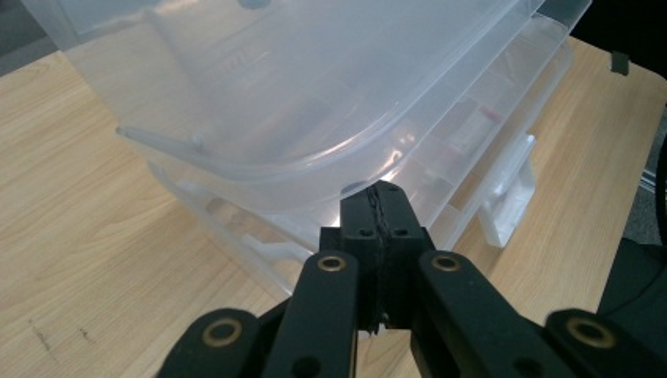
How far away does pixel column 30, row 79 sit from the point where this was shot, in inches? Tell me briefly.
14.5 in or so.
How far away does pixel column 502, row 277 sit from the point where this was shot, in inches? Tell me briefly.
11.3 in or so.
How far away does pixel column 414, row 322 sit from the point where this was shot, in inches? Tell me briefly.
3.1 in or so.
How far away does pixel column 559, row 246 sit from the point where this was shot, in inches? Tell me briefly.
12.0 in or so.
How far away does pixel column 556, row 226 sit from the point where this was shot, in inches? Tell me briefly.
12.4 in or so.
How far away does pixel column 41, row 328 sit from the point where this was shot, in inches? Tell me briefly.
9.6 in or so.
Please determine how far apart pixel column 41, row 328 and pixel column 502, row 277 are. (Unit: inches) Answer in a sentence.
They're about 14.0 in apart.
In this image, is pixel column 565, row 96 over 33 in away from the camera?
No.
